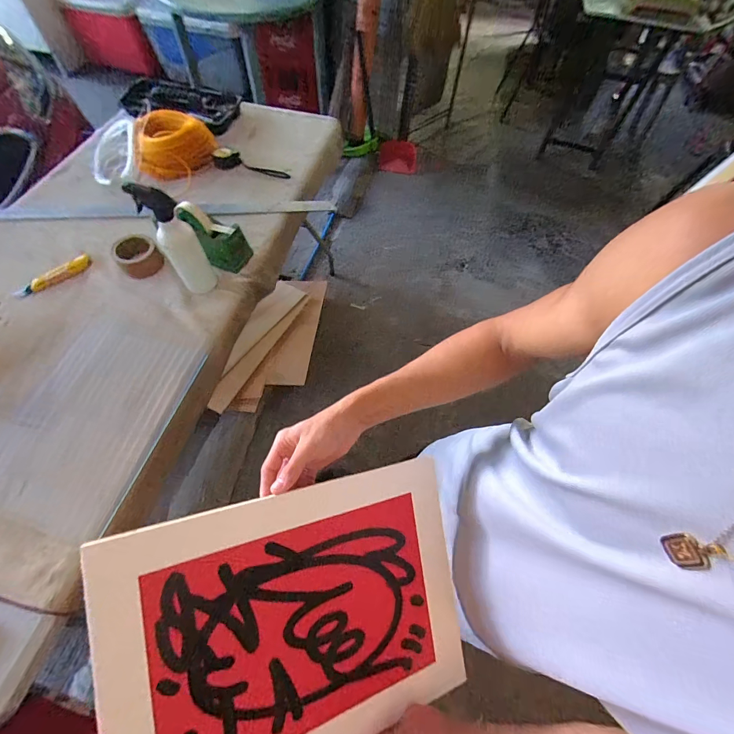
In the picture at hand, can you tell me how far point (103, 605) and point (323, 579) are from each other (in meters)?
0.199

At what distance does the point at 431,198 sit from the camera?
6.318 feet

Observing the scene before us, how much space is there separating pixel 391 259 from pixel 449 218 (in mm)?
379

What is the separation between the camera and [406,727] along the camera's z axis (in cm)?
37.6

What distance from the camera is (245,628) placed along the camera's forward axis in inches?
13.80

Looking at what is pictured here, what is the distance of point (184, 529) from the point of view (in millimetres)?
338

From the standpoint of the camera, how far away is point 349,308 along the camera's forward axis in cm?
178.7

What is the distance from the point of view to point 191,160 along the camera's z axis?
1.009m

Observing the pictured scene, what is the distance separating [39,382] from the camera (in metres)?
0.714

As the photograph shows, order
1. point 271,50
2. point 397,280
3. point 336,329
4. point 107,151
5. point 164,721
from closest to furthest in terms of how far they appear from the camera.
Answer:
1. point 164,721
2. point 107,151
3. point 336,329
4. point 397,280
5. point 271,50

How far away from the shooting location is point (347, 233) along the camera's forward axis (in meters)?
2.076

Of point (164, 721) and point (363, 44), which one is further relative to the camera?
point (363, 44)

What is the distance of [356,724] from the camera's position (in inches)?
15.20

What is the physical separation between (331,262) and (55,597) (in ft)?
5.304

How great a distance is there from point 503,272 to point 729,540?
6.622ft

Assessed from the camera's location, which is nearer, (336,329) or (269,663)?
(269,663)

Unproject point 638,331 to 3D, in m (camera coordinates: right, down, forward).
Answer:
(0.152, -0.020, 0.198)

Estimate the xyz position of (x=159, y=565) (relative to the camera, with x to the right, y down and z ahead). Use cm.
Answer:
(-19.1, 18.3, 32.6)

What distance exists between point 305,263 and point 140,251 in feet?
3.544

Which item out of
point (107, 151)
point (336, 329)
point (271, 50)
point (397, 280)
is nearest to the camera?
point (107, 151)

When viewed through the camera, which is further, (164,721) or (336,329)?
(336,329)

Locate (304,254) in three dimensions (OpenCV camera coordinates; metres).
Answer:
(-0.330, -0.589, 1.858)

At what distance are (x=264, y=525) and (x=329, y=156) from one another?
1.336 metres
